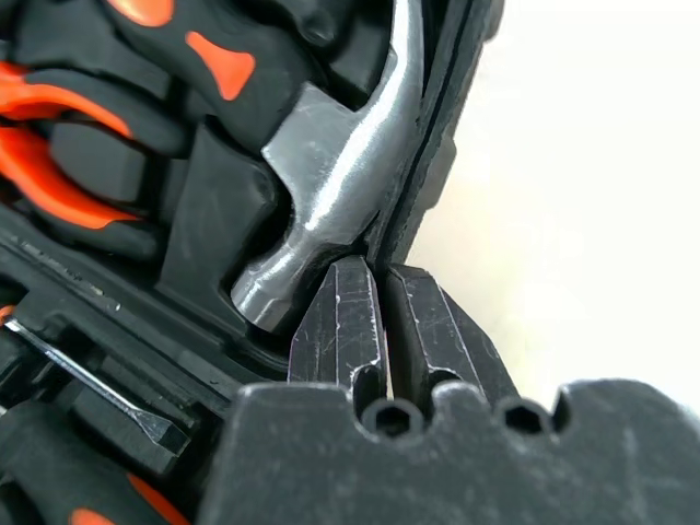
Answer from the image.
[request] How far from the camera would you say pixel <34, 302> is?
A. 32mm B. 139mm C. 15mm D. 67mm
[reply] B. 139mm
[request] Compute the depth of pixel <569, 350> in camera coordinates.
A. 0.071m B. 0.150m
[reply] B. 0.150m
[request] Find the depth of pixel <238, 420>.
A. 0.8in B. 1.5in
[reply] B. 1.5in
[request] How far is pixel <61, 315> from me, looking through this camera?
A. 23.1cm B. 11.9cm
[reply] B. 11.9cm
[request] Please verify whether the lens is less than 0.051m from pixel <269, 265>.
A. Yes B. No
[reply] B. No
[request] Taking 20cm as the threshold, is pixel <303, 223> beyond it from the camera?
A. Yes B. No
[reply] B. No
